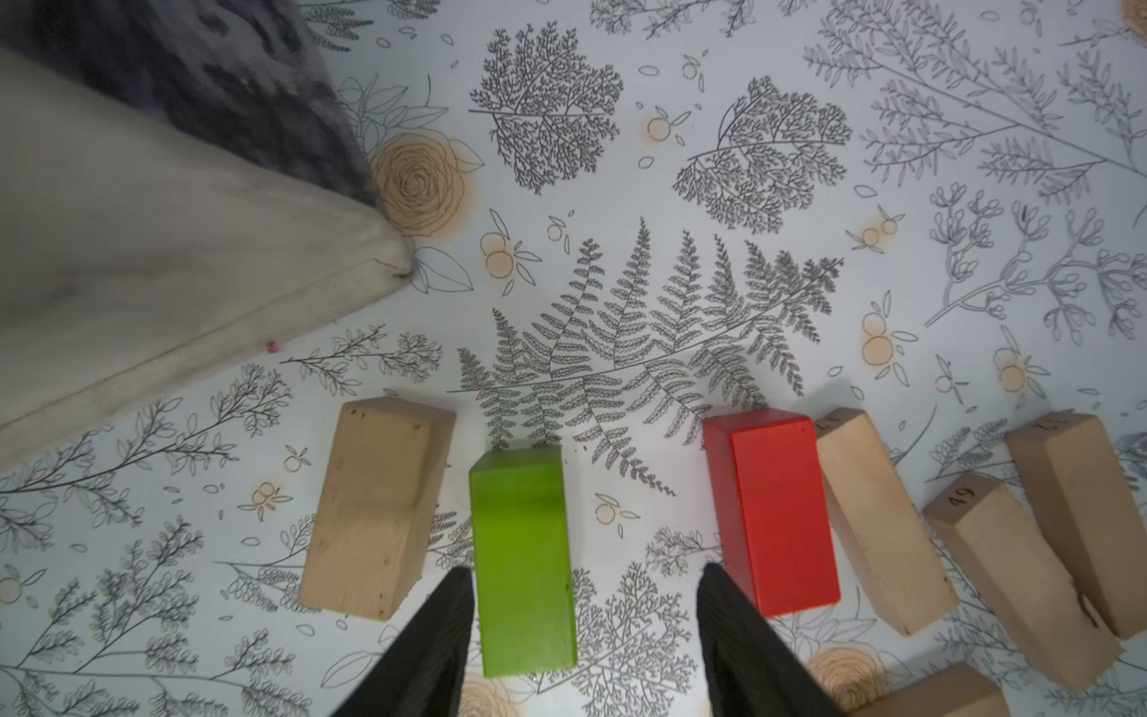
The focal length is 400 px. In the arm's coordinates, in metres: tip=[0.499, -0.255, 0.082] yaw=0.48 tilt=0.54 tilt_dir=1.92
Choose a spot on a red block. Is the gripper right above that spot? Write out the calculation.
Red block: pixel (758, 444)
Going straight down, the gripper lands at: (572, 532)
Error right in the image ~ 0.062 m
Error up in the image ~ 0.025 m
Image right, in the arm's axes = (cos(yaw), sin(yaw)) = (cos(0.48), sin(0.48)) = (0.887, 0.462)
Image up, in the arm's axes = (-sin(yaw), cos(yaw)) = (-0.462, 0.887)
Move = error right * image right + error up * image up = 0.062 * (0.887, 0.462) + 0.025 * (-0.462, 0.887) = (0.043, 0.051) m
New position = tip + move = (0.499, -0.255) + (0.043, 0.051) = (0.542, -0.204) m
Distance to move = sqrt(0.043**2 + 0.051**2) = 0.067 m
Lined up (within 0.02 m)? 0.067 >= 0.02, so no
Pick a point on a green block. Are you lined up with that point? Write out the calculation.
Green block: pixel (515, 479)
Going straight down, the gripper lands at: (572, 532)
Error right in the image ~ -0.018 m
Error up in the image ~ 0.016 m
Image right, in the arm's axes = (cos(yaw), sin(yaw)) = (cos(0.48), sin(0.48)) = (0.887, 0.462)
Image up, in the arm's axes = (-sin(yaw), cos(yaw)) = (-0.462, 0.887)
Move = error right * image right + error up * image up = -0.018 * (0.887, 0.462) + 0.016 * (-0.462, 0.887) = (-0.023, 0.006) m
New position = tip + move = (0.499, -0.255) + (-0.023, 0.006) = (0.476, -0.249) m
Distance to move = sqrt((-0.023)**2 + 0.006**2) = 0.024 m
Lined up (within 0.02 m)? 0.024 >= 0.02, so no
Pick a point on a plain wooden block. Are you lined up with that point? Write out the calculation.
Plain wooden block: pixel (874, 516)
Going straight down, the gripper lands at: (572, 532)
Error right in the image ~ 0.111 m
Error up in the image ~ -0.003 m
Image right, in the arm's axes = (cos(yaw), sin(yaw)) = (cos(0.48), sin(0.48)) = (0.887, 0.462)
Image up, in the arm's axes = (-sin(yaw), cos(yaw)) = (-0.462, 0.887)
Move = error right * image right + error up * image up = 0.111 * (0.887, 0.462) + (-0.003) * (-0.462, 0.887) = (0.100, 0.049) m
New position = tip + move = (0.499, -0.255) + (0.100, 0.049) = (0.599, -0.206) m
Distance to move = sqrt(0.100**2 + 0.049**2) = 0.111 m
Lined up (within 0.02 m)? 0.111 >= 0.02, so no
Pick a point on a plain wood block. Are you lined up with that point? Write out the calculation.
Plain wood block: pixel (1001, 551)
Going straight down, the gripper lands at: (572, 532)
Error right in the image ~ 0.160 m
Error up in the image ~ -0.016 m
Image right, in the arm's axes = (cos(yaw), sin(yaw)) = (cos(0.48), sin(0.48)) = (0.887, 0.462)
Image up, in the arm's axes = (-sin(yaw), cos(yaw)) = (-0.462, 0.887)
Move = error right * image right + error up * image up = 0.160 * (0.887, 0.462) + (-0.016) * (-0.462, 0.887) = (0.149, 0.060) m
New position = tip + move = (0.499, -0.255) + (0.149, 0.060) = (0.648, -0.195) m
Distance to move = sqrt(0.149**2 + 0.060**2) = 0.161 m
Lined up (within 0.02 m)? 0.161 >= 0.02, so no
